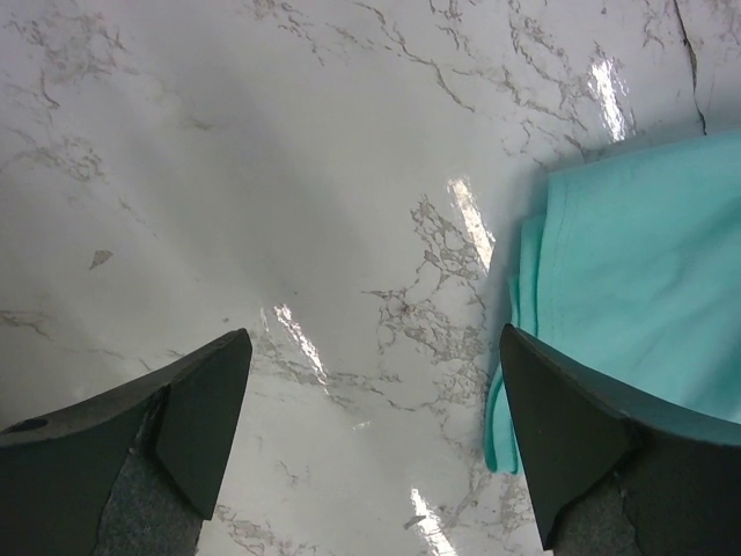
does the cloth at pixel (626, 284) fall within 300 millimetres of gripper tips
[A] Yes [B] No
A

